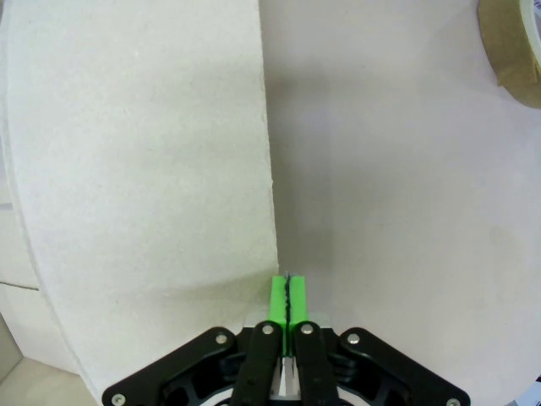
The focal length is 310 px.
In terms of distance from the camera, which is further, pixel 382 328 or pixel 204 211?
pixel 382 328

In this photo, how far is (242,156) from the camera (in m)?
0.128

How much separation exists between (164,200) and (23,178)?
0.277 ft

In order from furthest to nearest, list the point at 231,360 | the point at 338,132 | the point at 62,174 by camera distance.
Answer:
the point at 338,132, the point at 62,174, the point at 231,360

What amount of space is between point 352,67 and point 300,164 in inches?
2.68

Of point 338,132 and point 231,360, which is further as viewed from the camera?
point 338,132

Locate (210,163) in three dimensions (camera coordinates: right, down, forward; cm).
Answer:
(-2.2, -2.0, 12.8)

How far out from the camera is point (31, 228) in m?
0.136

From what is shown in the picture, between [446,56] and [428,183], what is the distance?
84mm

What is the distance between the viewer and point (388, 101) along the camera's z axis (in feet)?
0.544

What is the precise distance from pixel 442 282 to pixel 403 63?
15.4 centimetres

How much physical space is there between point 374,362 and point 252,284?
2.96 inches

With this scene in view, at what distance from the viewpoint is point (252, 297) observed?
0.147m

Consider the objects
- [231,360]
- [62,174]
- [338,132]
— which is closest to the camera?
[231,360]

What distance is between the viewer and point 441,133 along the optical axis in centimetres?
16.5

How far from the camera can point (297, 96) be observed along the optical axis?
0.571 feet

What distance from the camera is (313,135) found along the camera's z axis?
0.180 meters

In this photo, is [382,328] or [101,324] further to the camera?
[382,328]

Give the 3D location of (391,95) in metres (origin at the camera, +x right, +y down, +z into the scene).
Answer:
(0.077, -0.070, 0.164)

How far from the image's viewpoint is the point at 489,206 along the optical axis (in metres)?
0.173

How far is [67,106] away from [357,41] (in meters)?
0.162

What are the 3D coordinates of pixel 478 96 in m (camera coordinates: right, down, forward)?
(0.138, -0.074, 0.153)

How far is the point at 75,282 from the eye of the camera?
14.5 centimetres
